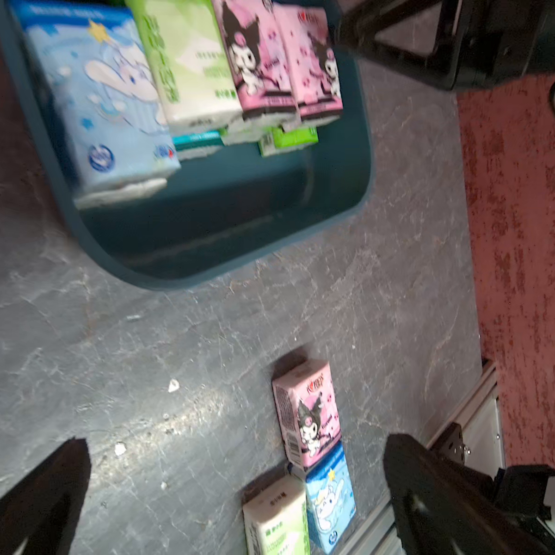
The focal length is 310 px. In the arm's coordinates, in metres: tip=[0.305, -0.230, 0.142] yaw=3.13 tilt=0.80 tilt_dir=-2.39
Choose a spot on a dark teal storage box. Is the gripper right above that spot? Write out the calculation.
Dark teal storage box: pixel (239, 203)
Going straight down, the gripper lands at: (115, 369)
Error right in the picture ~ 0.095 m
Error up in the picture ~ 0.114 m
Picture right, in the arm's axes = (cos(yaw), sin(yaw)) = (cos(3.13), sin(3.13)) = (-1.000, 0.012)
Picture up, in the arm's axes = (-sin(yaw), cos(yaw)) = (-0.012, -1.000)
Move = error right * picture right + error up * picture up = 0.095 * (-1.000, 0.012) + 0.114 * (-0.012, -1.000) = (-0.096, -0.113) m
Goal = tip + move = (0.305, -0.230) + (-0.096, -0.113) = (0.209, -0.343) m
Distance to move = sqrt((-0.096)**2 + (-0.113)**2) = 0.148 m
Lined up (within 0.02 m)? 0.148 >= 0.02, so no
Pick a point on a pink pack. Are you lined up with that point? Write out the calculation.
Pink pack: pixel (304, 388)
Going straight down, the gripper lands at: (115, 369)
Error right in the picture ~ 0.147 m
Error up in the picture ~ -0.030 m
Picture right, in the arm's axes = (cos(yaw), sin(yaw)) = (cos(3.13), sin(3.13)) = (-1.000, 0.012)
Picture up, in the arm's axes = (-sin(yaw), cos(yaw)) = (-0.012, -1.000)
Move = error right * picture right + error up * picture up = 0.147 * (-1.000, 0.012) + (-0.030) * (-0.012, -1.000) = (-0.147, 0.032) m
Goal = tip + move = (0.305, -0.230) + (-0.147, 0.032) = (0.158, -0.198) m
Distance to move = sqrt((-0.147)**2 + 0.032**2) = 0.150 m
Lined up (within 0.02 m)? 0.150 >= 0.02, so no
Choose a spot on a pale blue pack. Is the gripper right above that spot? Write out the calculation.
Pale blue pack: pixel (104, 112)
Going straight down, the gripper lands at: (115, 369)
Error right in the picture ~ -0.024 m
Error up in the picture ~ 0.121 m
Picture right, in the arm's axes = (cos(yaw), sin(yaw)) = (cos(3.13), sin(3.13)) = (-1.000, 0.012)
Picture up, in the arm's axes = (-sin(yaw), cos(yaw)) = (-0.012, -1.000)
Move = error right * picture right + error up * picture up = -0.024 * (-1.000, 0.012) + 0.121 * (-0.012, -1.000) = (0.023, -0.121) m
Goal = tip + move = (0.305, -0.230) + (0.023, -0.121) = (0.328, -0.351) m
Distance to move = sqrt(0.023**2 + (-0.121)**2) = 0.123 m
Lined up (within 0.02 m)? 0.123 >= 0.02, so no
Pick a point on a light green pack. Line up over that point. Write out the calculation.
Light green pack: pixel (178, 27)
Going straight down, the gripper lands at: (115, 369)
Error right in the picture ~ 0.012 m
Error up in the picture ~ 0.177 m
Picture right, in the arm's axes = (cos(yaw), sin(yaw)) = (cos(3.13), sin(3.13)) = (-1.000, 0.012)
Picture up, in the arm's axes = (-sin(yaw), cos(yaw)) = (-0.012, -1.000)
Move = error right * picture right + error up * picture up = 0.012 * (-1.000, 0.012) + 0.177 * (-0.012, -1.000) = (-0.014, -0.177) m
Goal = tip + move = (0.305, -0.230) + (-0.014, -0.177) = (0.291, -0.407) m
Distance to move = sqrt((-0.014)**2 + (-0.177)**2) = 0.178 m
Lined up to begin with (within 0.02 m)? 0.178 >= 0.02, so no
